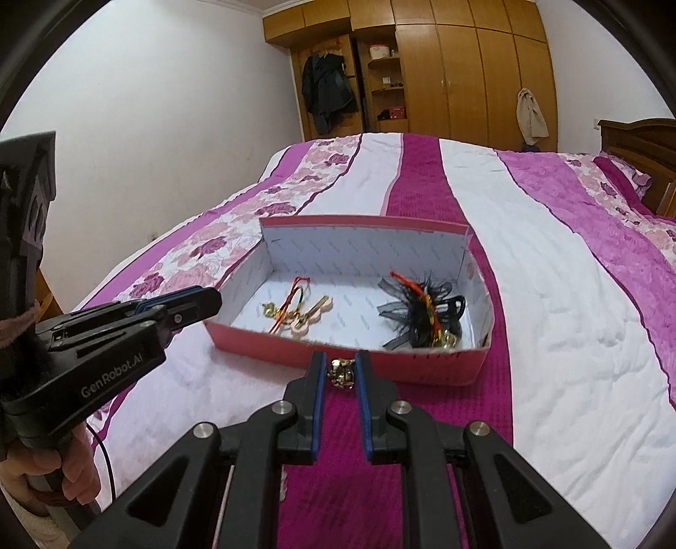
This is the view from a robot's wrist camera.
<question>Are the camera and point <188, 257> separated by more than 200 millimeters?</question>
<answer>yes</answer>
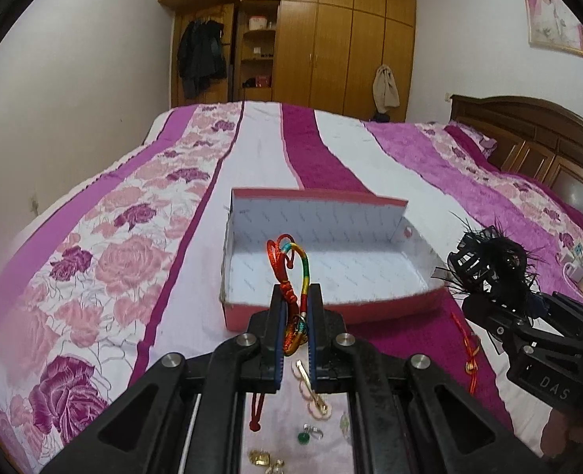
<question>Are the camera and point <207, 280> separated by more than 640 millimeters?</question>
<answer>no</answer>
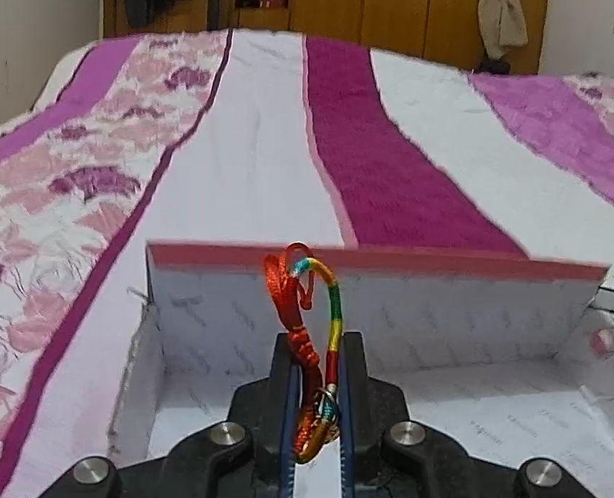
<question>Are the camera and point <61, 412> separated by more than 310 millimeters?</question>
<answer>no</answer>
